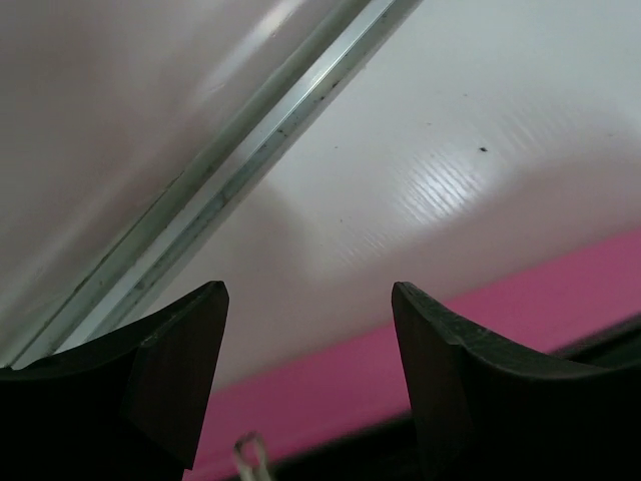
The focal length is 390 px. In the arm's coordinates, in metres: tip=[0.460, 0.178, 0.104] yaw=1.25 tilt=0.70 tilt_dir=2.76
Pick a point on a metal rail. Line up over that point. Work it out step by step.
Metal rail: pixel (249, 160)
Where the gripper would land: (301, 244)
Offset right in the image ~ -0.029 m
Offset up in the image ~ 0.050 m
Image right, in the arm's axes = (cos(yaw), sin(yaw)) = (cos(1.25), sin(1.25)) = (0.315, 0.949)
Image up, in the arm's axes = (-sin(yaw), cos(yaw)) = (-0.949, 0.315)
Move = offset right * image right + offset up * image up = -0.029 * (0.315, 0.949) + 0.050 * (-0.949, 0.315) = (-0.057, -0.012) m
New position = tip + move = (0.460, 0.178) + (-0.057, -0.012) = (0.403, 0.166) m
Distance to move = sqrt((-0.057)**2 + (-0.012)**2) = 0.058 m
Lined up to begin with (within 0.02 m)? 0.058 >= 0.02, so no
